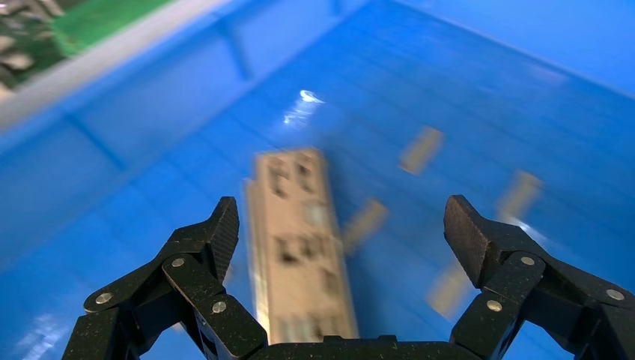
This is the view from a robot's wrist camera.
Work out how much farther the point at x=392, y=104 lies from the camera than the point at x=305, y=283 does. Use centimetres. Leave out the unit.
8.9

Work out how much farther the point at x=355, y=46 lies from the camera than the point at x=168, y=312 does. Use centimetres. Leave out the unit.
20.4

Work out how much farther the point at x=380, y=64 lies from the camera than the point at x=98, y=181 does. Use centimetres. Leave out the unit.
5.3

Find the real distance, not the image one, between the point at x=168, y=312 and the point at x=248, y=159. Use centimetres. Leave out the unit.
16.5

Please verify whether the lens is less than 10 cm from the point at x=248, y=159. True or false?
false

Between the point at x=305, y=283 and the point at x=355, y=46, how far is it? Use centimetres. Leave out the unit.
22.9

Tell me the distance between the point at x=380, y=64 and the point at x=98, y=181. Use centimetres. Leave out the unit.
25.2

